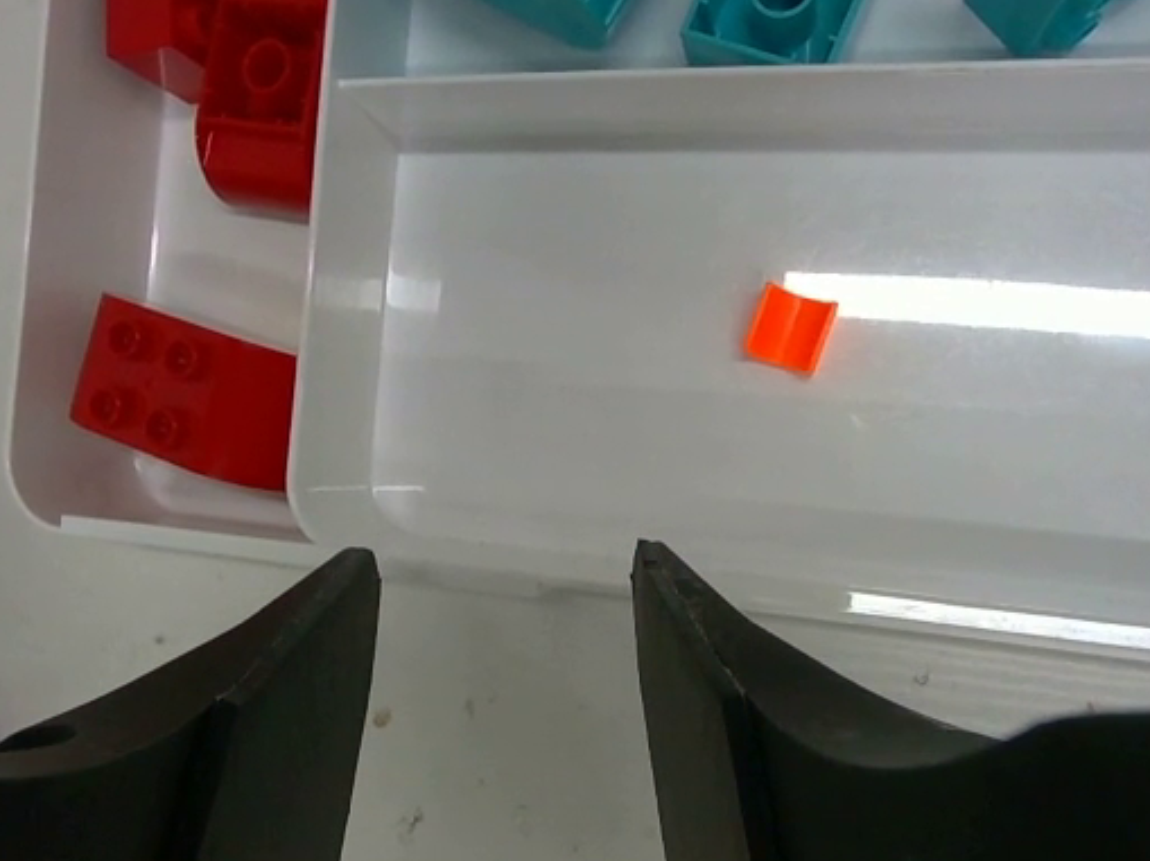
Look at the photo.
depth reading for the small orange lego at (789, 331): 19 centimetres
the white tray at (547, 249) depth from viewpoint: 21 centimetres
